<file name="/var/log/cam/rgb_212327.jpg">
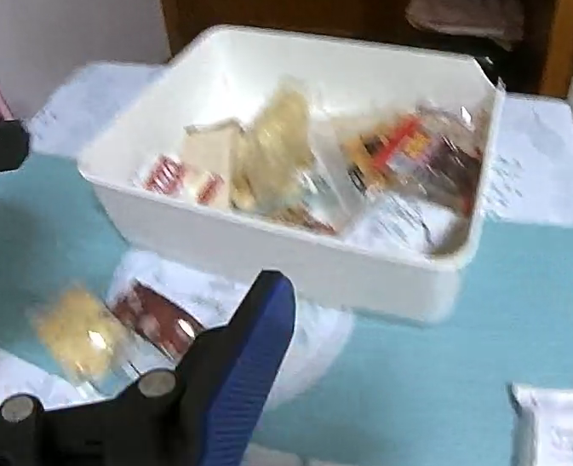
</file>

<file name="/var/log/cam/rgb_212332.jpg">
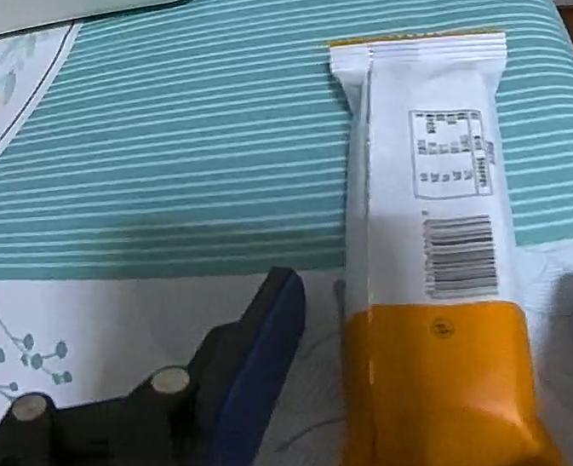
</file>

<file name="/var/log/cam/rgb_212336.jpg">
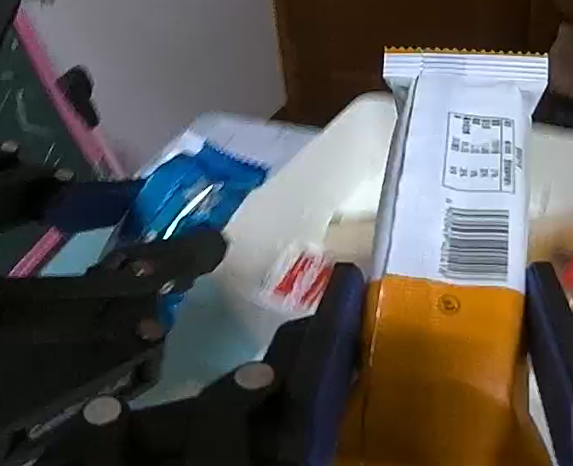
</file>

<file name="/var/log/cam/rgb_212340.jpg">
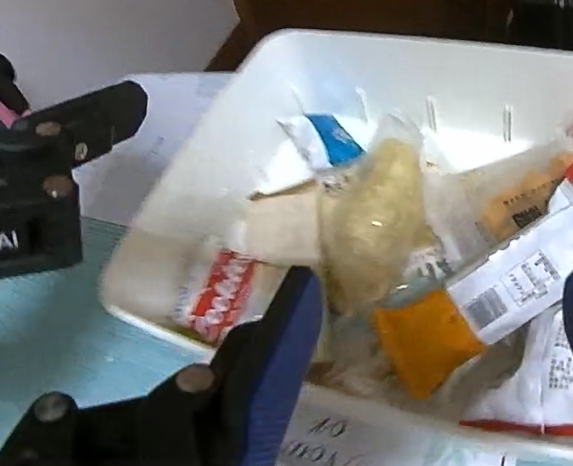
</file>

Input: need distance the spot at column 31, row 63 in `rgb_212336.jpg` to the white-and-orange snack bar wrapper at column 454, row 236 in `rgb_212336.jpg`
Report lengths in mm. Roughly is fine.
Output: They're about 810 mm apart.
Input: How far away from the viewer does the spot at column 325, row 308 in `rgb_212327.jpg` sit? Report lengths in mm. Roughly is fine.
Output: Maybe 392 mm.
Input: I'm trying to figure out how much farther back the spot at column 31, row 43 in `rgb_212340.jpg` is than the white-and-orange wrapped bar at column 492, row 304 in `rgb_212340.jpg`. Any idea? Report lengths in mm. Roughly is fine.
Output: Estimated 775 mm.
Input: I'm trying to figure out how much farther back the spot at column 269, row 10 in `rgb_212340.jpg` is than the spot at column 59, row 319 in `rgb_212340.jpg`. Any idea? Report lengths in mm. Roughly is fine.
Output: Estimated 1263 mm.
